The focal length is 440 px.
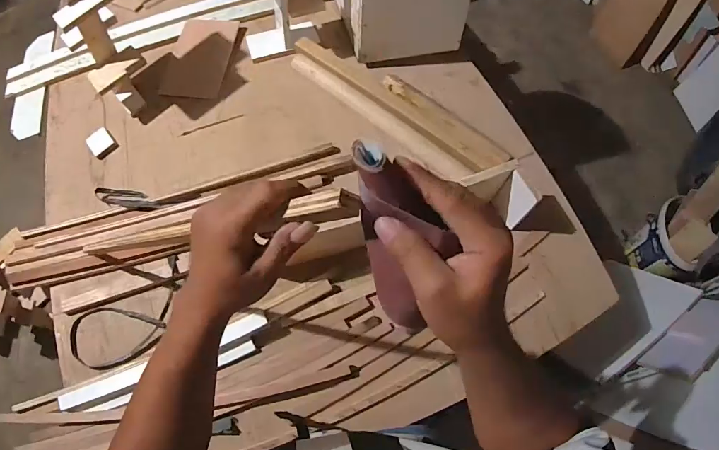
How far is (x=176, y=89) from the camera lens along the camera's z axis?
40.23 inches

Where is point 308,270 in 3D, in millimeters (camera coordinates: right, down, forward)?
(-99, 92, 863)

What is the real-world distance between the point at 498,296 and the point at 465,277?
0.127 ft

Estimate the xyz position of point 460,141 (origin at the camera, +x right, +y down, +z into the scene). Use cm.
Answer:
(23.2, -18.3, 96.3)

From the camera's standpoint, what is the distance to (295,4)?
39.86 inches

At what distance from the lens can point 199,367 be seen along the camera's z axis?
0.361m

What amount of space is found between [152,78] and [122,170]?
278 mm

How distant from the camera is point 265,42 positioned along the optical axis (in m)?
1.103

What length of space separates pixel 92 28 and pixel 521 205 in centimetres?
106.7

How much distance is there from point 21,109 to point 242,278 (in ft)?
3.925

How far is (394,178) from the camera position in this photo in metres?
0.285

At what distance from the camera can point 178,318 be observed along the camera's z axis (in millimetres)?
352

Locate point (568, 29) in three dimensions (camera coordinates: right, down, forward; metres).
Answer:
(1.329, -1.111, 2.254)

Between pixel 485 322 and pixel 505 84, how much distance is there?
203.9 cm

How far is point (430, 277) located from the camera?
28.9 cm

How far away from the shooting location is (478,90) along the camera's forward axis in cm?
109.5

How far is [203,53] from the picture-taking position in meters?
1.076
